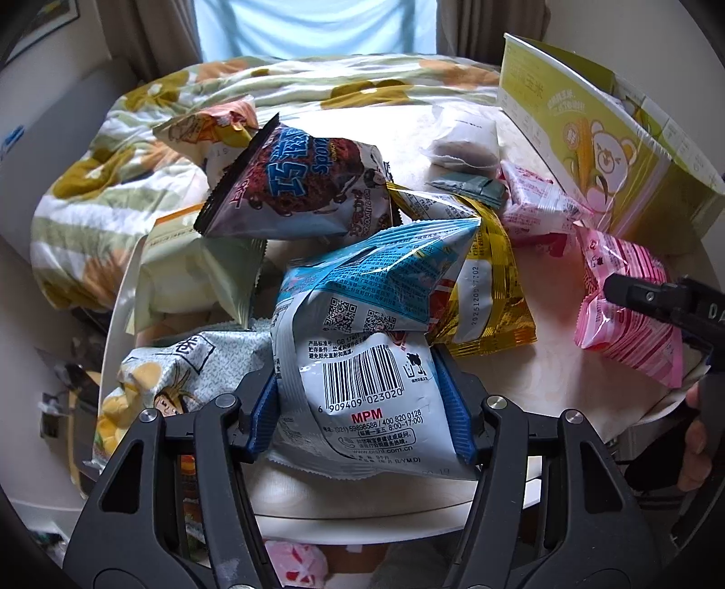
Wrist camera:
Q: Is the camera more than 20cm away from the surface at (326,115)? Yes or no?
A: yes
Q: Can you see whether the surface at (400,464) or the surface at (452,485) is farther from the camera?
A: the surface at (452,485)
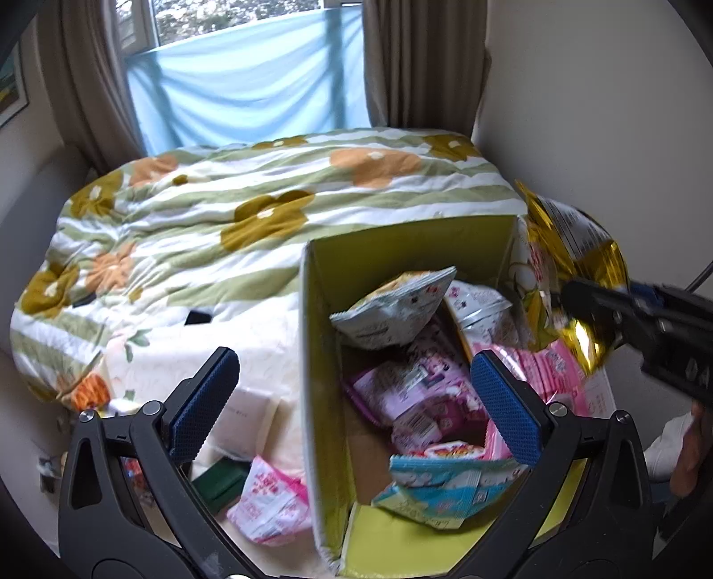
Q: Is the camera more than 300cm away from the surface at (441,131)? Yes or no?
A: no
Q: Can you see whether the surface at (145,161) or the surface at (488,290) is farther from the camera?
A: the surface at (145,161)
